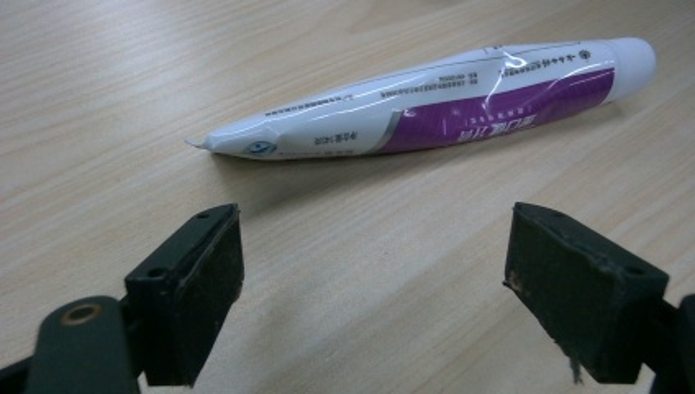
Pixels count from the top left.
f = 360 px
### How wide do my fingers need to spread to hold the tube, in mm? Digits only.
33

